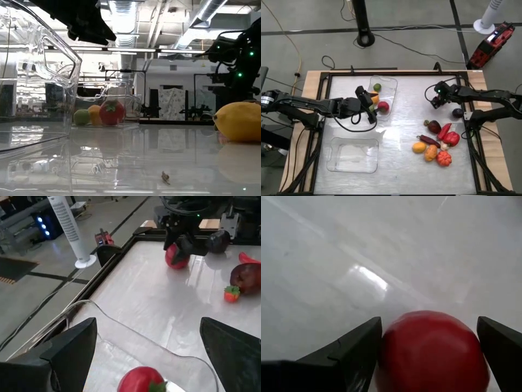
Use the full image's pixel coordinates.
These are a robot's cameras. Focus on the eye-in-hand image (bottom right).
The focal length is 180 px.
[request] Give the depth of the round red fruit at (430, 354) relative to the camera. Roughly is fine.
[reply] 9 centimeters.
